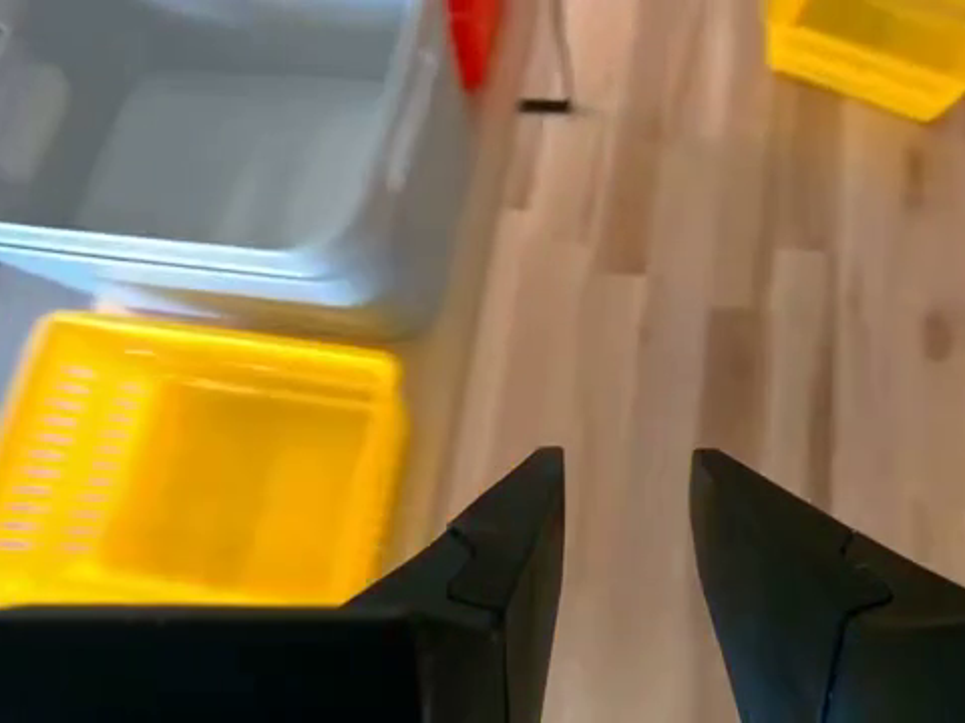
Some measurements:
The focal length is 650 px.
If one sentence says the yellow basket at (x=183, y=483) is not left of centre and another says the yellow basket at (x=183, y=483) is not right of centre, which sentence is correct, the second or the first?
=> the second
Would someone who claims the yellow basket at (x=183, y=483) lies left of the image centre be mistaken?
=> no
